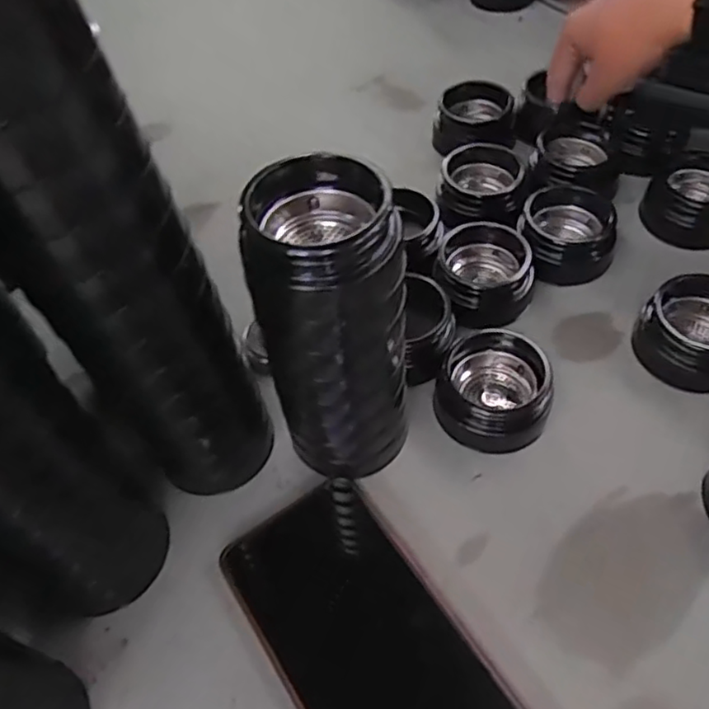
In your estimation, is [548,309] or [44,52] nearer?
[44,52]

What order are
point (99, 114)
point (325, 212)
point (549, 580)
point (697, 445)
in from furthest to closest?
point (697, 445)
point (549, 580)
point (325, 212)
point (99, 114)

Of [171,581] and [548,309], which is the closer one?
[171,581]

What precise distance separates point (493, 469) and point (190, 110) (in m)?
0.41

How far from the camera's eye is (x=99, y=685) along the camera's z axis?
0.981 ft

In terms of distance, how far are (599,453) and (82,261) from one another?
0.27 m

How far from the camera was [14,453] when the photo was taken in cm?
23.3

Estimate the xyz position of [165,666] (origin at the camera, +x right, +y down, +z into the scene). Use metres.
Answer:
(-0.088, 0.144, 0.304)

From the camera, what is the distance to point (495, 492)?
344mm

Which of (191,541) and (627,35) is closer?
(191,541)

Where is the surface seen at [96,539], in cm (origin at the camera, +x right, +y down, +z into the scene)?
(-11.9, 8.5, 30.2)

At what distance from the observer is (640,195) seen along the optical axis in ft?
1.56

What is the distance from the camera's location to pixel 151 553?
336 millimetres

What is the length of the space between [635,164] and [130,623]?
0.44 m

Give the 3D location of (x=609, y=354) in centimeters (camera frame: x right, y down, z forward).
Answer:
(15.2, 0.0, 39.2)

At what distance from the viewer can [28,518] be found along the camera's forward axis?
0.25m

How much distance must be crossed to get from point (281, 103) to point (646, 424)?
408 mm

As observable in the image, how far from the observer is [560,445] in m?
0.36

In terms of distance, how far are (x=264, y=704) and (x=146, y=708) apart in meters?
0.05

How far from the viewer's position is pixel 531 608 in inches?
12.08

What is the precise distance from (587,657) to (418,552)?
87mm

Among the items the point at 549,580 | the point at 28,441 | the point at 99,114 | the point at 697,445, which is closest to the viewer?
the point at 99,114

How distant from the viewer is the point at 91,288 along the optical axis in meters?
0.23
